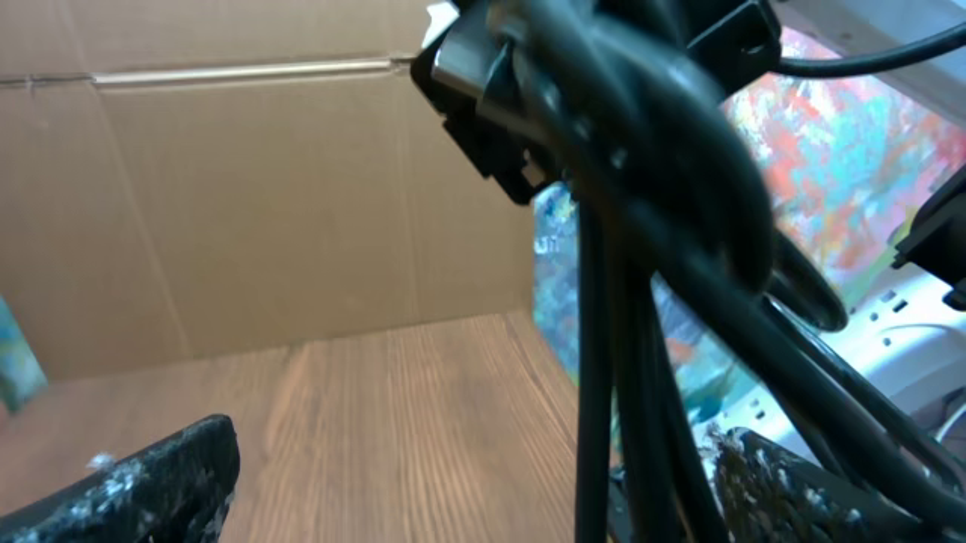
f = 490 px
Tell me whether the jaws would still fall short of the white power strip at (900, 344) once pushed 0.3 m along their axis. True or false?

False

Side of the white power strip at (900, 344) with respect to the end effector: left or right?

Right

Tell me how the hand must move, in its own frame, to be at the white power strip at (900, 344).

0.234 m to the right, 0.085 m down and 0.157 m forward

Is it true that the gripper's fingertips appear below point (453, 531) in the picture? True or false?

False

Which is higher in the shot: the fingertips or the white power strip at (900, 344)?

The white power strip at (900, 344)

